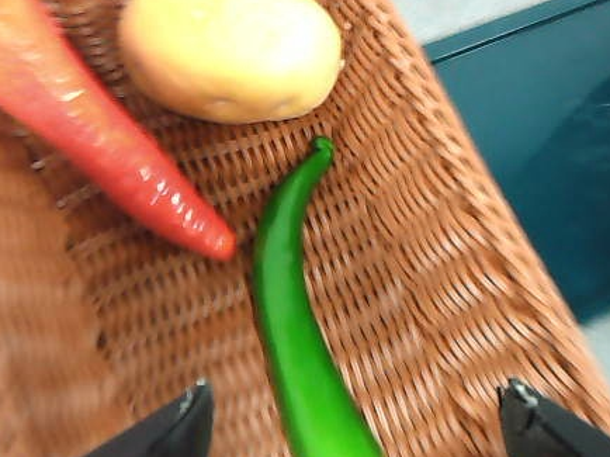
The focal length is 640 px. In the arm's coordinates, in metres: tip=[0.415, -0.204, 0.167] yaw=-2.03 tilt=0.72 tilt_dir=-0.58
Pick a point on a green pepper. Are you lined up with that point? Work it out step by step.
Green pepper: pixel (308, 373)
Going straight down, the gripper lands at: (328, 448)
Error right in the image ≈ -0.008 m
Error up in the image ≈ 0.027 m
Image right, in the arm's axes = (cos(yaw), sin(yaw)) = (cos(-2.03), sin(-2.03)) = (-0.443, -0.896)
Image up, in the arm's axes = (-sin(yaw), cos(yaw)) = (0.896, -0.443)
Move = error right × image right + error up × image up = -0.008 × (-0.443, -0.896) + 0.027 × (0.896, -0.443) = (0.028, -0.005) m
Goal = tip + move = (0.415, -0.204) + (0.028, -0.005) = (0.443, -0.209) m
Distance to move = √(0.028² + (-0.005)²) = 0.028 m
Lined up (within 0.02 m)? 0.028 ≥ 0.02, so no
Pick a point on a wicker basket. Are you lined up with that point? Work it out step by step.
Wicker basket: pixel (461, 259)
Going straight down, the gripper lands at: (328, 448)
Error right in the image ≈ 0.052 m
Error up in the image ≈ 0.075 m
Image right, in the arm's axes = (cos(yaw), sin(yaw)) = (cos(-2.03), sin(-2.03)) = (-0.443, -0.896)
Image up, in the arm's axes = (-sin(yaw), cos(yaw)) = (0.896, -0.443)
Move = error right × image right + error up × image up = 0.052 × (-0.443, -0.896) + 0.075 × (0.896, -0.443) = (0.044, -0.080) m
Goal = tip + move = (0.415, -0.204) + (0.044, -0.080) = (0.459, -0.284) m
Distance to move = √(0.044² + (-0.080)²) = 0.091 m
Lined up (within 0.02 m)? 0.091 ≥ 0.02, so no
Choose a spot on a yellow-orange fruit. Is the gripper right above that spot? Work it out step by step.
Yellow-orange fruit: pixel (232, 41)
Going straight down, the gripper lands at: (328, 448)
Error right in the image ≈ -0.041 m
Error up in the image ≈ 0.149 m
Image right, in the arm's axes = (cos(yaw), sin(yaw)) = (cos(-2.03), sin(-2.03)) = (-0.443, -0.896)
Image up, in the arm's axes = (-sin(yaw), cos(yaw)) = (0.896, -0.443)
Move = error right × image right + error up × image up = -0.041 × (-0.443, -0.896) + 0.149 × (0.896, -0.443) = (0.152, -0.029) m
Goal = tip + move = (0.415, -0.204) + (0.152, -0.029) = (0.567, -0.233) m
Distance to move = √(0.152² + (-0.029)²) = 0.155 m
Lined up (within 0.02 m)? 0.155 ≥ 0.02, so no
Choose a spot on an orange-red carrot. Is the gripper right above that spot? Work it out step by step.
Orange-red carrot: pixel (69, 104)
Going straight down, the gripper lands at: (328, 448)
Error right in the image ≈ -0.098 m
Error up in the image ≈ 0.119 m
Image right, in the arm's axes = (cos(yaw), sin(yaw)) = (cos(-2.03), sin(-2.03)) = (-0.443, -0.896)
Image up, in the arm's axes = (-sin(yaw), cos(yaw)) = (0.896, -0.443)
Move = error right × image right + error up × image up = -0.098 × (-0.443, -0.896) + 0.119 × (0.896, -0.443) = (0.150, 0.035) m
Goal = tip + move = (0.415, -0.204) + (0.150, 0.035) = (0.565, -0.169) m
Distance to move = √(0.150² + 0.035²) = 0.154 m
Lined up (within 0.02 m)? 0.154 ≥ 0.02, so no
